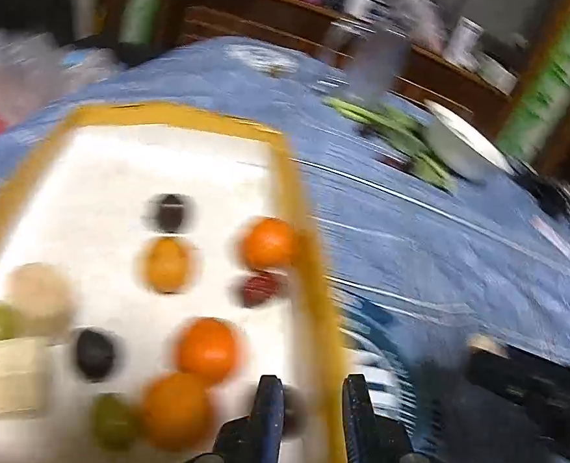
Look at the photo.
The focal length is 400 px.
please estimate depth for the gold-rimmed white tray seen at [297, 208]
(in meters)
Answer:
0.275 m or so.
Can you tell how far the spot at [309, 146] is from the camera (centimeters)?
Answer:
I'd say 41.8 cm.
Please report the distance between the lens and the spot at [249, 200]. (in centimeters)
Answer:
Roughly 32.5 cm.
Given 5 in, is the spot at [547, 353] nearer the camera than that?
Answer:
no
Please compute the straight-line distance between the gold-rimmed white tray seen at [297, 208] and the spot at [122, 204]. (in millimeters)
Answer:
Just about 125 mm.
